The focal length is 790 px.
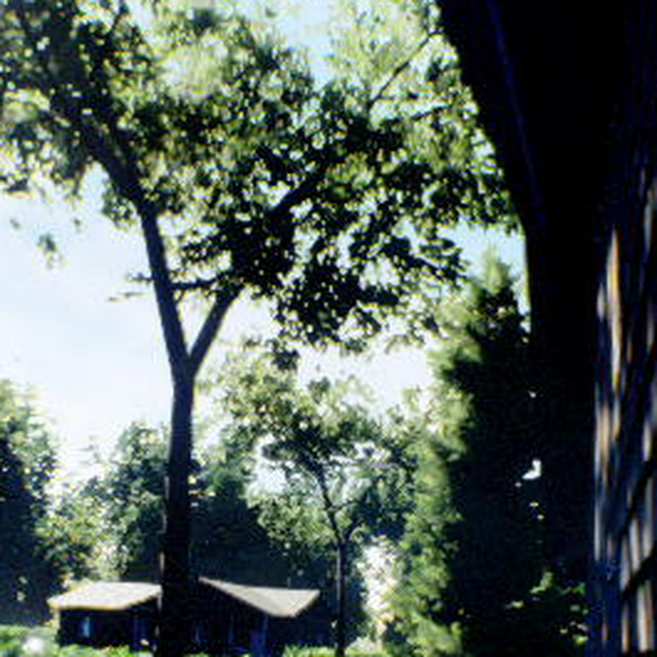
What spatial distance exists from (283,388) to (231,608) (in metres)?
18.9

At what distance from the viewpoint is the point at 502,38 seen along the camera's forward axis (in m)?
3.12

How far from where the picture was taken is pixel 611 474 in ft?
12.7

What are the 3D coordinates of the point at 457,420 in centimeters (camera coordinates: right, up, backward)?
(424, -314, -2613)

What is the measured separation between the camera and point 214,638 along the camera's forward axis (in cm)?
5685

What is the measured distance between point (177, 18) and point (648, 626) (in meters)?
17.8

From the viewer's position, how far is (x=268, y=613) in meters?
50.9

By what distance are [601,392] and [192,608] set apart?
173 ft

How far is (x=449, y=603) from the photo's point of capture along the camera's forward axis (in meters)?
24.4

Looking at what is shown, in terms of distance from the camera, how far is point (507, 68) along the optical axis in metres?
3.33

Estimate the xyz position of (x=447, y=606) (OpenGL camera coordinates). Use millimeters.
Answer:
(3872, -8958, -24395)

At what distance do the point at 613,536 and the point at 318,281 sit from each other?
12.0m

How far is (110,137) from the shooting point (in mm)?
20766

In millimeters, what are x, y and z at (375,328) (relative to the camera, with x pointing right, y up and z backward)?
(967, -121, -16707)

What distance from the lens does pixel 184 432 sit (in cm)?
1617

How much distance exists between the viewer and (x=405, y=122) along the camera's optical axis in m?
18.5
